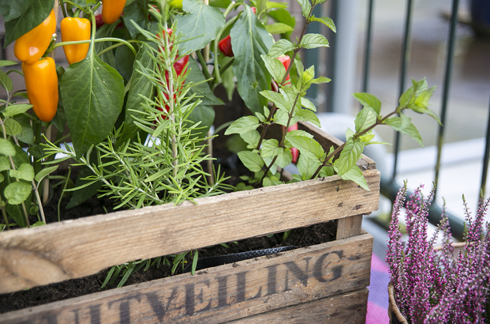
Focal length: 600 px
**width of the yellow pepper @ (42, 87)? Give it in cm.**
Somewhere near 2.8cm.

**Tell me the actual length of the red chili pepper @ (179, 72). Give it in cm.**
It's about 9.1cm long.

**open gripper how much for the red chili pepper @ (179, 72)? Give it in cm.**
I'd estimate 2.0cm.

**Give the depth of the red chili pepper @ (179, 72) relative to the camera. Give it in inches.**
Its depth is about 24.1in.

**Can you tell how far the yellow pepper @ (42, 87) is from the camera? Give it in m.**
0.563m.

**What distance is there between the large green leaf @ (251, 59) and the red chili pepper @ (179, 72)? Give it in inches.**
The distance is about 3.1in.

